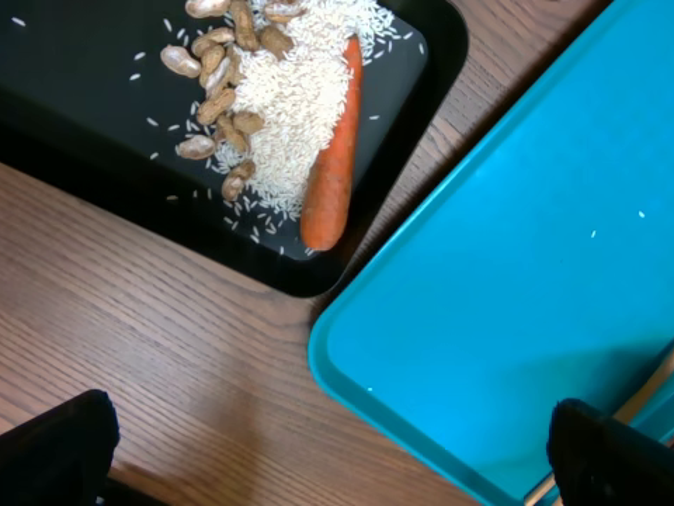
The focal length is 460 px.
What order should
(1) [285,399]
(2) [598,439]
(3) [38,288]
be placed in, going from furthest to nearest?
(1) [285,399] → (3) [38,288] → (2) [598,439]

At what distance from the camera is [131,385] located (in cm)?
33.2

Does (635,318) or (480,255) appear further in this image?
(635,318)

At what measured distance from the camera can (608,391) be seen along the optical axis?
1.233 ft

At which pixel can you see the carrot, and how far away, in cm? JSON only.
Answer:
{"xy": [329, 155], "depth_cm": 27.3}

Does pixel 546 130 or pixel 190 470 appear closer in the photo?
pixel 546 130

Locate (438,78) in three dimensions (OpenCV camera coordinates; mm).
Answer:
(61, -105, 273)

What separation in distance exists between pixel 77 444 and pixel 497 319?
0.31 m

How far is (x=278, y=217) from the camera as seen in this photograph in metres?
0.30

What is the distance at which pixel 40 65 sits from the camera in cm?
26.0

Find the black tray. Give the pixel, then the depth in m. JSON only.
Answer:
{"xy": [431, 85], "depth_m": 0.278}

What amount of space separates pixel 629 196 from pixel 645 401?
183 millimetres

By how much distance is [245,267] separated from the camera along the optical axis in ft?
0.96

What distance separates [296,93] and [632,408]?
0.37 m

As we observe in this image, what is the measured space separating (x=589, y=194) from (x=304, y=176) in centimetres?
20.0

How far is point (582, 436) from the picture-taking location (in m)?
0.08

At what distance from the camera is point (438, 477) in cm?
38.9

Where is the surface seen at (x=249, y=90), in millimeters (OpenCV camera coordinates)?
(-52, -95, 267)

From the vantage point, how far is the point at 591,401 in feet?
1.24
